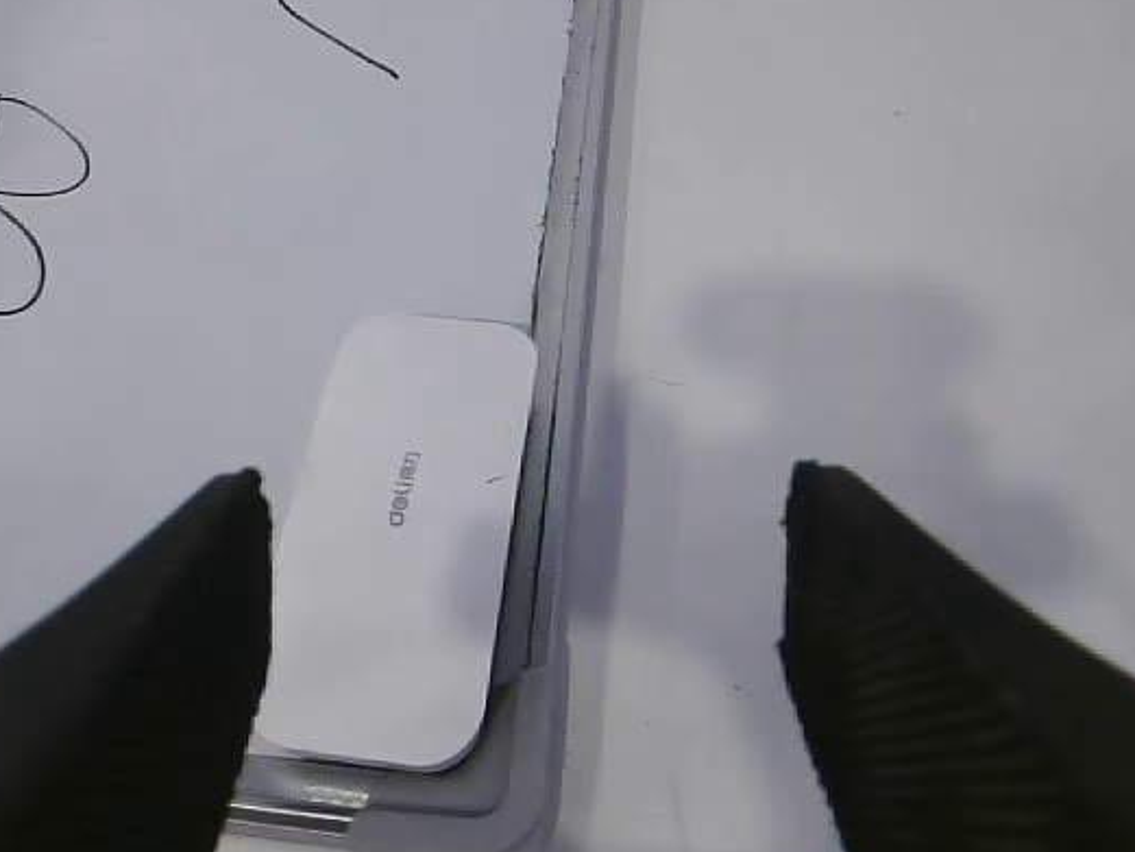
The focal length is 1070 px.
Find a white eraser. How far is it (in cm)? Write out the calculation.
Location: (401, 530)
Edges: (360, 764), (427, 316)
Span in pixels = sqrt((427 - 360)**2 + (764 - 316)**2) = 453 px
Actual span ~ 13.2 cm
Distance = focal length * actual span / span in pixels = 1070 * 13.2 / 453 = 31.2 cm
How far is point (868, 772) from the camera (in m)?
0.10
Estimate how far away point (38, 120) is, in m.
0.43
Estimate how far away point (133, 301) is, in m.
0.38
